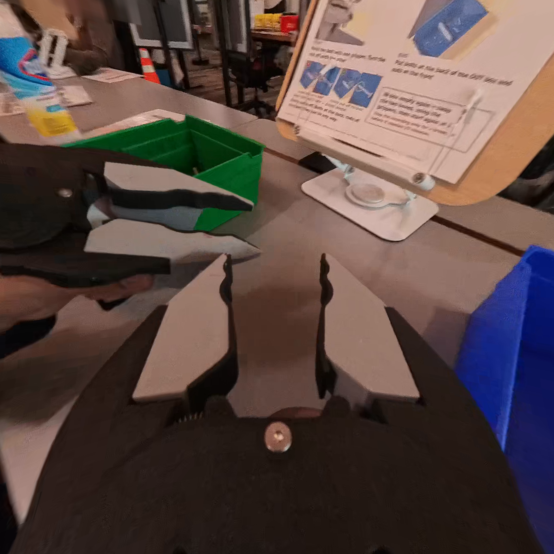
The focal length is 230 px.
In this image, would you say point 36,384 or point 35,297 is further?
point 36,384

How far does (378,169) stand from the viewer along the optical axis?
292 mm

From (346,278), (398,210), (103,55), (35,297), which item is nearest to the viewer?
(346,278)

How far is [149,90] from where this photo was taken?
913 mm

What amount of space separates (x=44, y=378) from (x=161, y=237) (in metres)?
0.23

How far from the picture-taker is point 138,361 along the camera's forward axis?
7.0cm

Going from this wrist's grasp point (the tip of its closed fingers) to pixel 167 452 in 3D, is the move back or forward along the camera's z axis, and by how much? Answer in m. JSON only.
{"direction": "back", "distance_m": 0.106}

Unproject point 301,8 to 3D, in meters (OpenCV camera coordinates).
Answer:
(0.070, -0.759, 0.656)

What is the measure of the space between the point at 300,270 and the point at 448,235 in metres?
0.27

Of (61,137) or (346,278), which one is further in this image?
(61,137)

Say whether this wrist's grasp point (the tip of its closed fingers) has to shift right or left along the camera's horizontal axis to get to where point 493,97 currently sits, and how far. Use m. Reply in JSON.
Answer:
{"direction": "right", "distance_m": 0.221}

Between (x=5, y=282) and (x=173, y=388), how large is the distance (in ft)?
0.45

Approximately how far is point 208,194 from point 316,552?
0.591 feet

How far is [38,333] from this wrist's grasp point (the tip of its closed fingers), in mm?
191

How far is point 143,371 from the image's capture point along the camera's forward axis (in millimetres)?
67

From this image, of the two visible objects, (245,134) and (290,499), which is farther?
(245,134)

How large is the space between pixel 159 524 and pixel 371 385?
53 millimetres

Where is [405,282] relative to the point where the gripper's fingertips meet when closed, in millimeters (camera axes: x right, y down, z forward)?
(178, 22, 170)

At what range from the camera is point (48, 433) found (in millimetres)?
202

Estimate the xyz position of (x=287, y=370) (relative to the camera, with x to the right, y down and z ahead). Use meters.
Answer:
(0.011, 0.098, 0.242)

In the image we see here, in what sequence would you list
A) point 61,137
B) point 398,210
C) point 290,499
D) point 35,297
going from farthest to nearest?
point 61,137 → point 398,210 → point 35,297 → point 290,499

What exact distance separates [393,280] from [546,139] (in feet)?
0.64

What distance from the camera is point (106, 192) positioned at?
0.15 meters

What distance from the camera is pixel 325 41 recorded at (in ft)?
1.06

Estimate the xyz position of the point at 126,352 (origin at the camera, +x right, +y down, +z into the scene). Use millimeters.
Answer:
(-47, 24, 73)

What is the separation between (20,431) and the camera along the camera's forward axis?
7.96 inches

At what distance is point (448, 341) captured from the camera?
26.8 centimetres
